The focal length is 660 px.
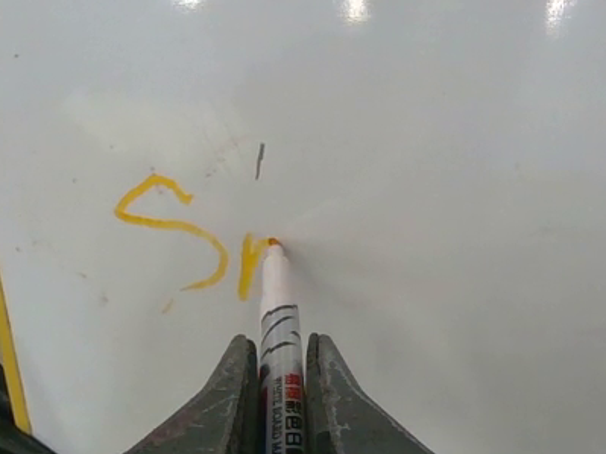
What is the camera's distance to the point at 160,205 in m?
0.206

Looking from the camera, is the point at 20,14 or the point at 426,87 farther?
the point at 20,14

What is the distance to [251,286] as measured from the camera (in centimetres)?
21.0

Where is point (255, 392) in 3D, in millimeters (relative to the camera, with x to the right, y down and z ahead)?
(-7, 26, 103)

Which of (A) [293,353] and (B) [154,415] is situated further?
(B) [154,415]

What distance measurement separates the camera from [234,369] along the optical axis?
114mm

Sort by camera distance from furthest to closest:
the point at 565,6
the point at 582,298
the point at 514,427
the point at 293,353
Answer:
1. the point at 514,427
2. the point at 582,298
3. the point at 565,6
4. the point at 293,353

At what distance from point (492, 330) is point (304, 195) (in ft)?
0.227

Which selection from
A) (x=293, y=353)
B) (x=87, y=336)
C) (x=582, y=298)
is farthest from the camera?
(x=87, y=336)

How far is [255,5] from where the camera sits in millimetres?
176

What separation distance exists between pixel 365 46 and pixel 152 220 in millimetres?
86

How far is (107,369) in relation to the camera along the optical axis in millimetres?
238

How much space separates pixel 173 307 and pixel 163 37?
3.43 inches

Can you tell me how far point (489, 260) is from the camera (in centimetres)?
18.6

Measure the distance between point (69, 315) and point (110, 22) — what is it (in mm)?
104

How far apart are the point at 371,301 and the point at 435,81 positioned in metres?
0.068

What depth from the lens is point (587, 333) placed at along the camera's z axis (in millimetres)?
187

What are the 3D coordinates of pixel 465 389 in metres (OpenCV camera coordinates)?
(0.051, 0.051, 0.205)

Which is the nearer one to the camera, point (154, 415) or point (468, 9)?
point (468, 9)

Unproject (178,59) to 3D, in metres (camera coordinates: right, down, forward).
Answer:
(-0.035, -0.047, 0.187)

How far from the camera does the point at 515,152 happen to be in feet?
0.568

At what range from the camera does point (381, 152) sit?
0.182 m
